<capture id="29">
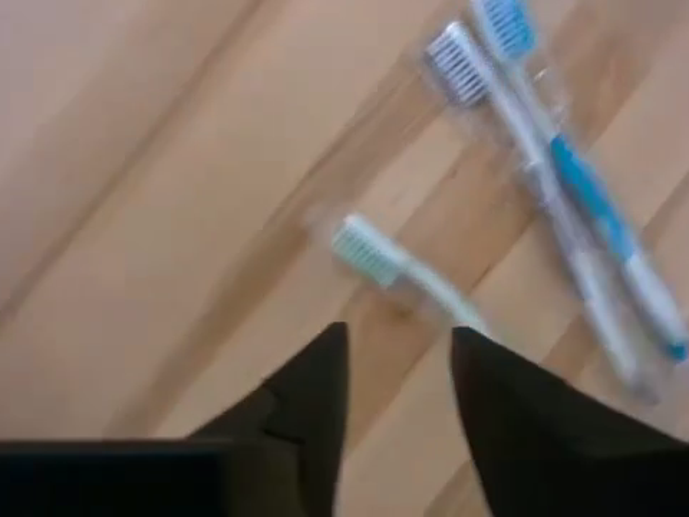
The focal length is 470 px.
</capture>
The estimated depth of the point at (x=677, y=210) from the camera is 24.8 cm.
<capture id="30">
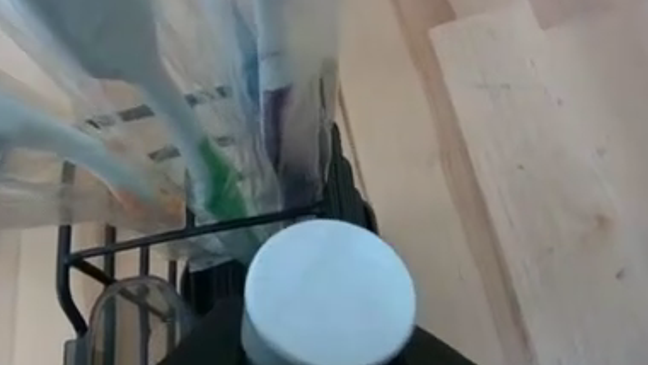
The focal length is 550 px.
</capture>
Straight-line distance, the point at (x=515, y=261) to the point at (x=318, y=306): 17.9 cm.
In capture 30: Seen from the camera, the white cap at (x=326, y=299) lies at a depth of 7.3 cm.
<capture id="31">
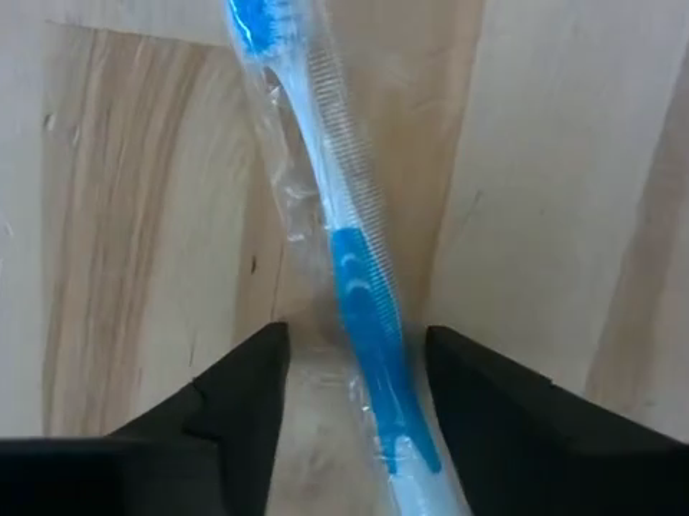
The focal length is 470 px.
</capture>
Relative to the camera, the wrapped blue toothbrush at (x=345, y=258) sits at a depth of 9.7 cm.
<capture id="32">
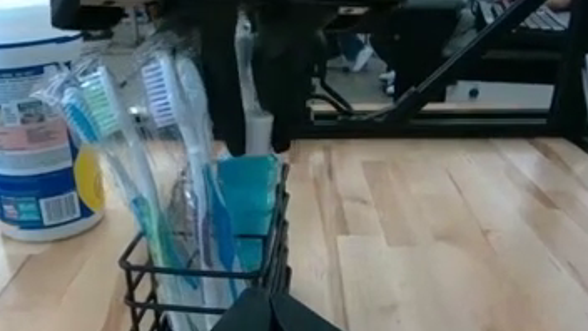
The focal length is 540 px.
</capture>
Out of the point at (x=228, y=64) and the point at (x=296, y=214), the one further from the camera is the point at (x=296, y=214).
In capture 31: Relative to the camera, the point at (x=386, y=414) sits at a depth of 10.6 cm.
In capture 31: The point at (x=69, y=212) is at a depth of 10.0 cm.
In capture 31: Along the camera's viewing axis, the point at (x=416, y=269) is 11.2 cm out.
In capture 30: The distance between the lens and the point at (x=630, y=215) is 23.5 cm.
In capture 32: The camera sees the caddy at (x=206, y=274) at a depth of 26.1 cm.
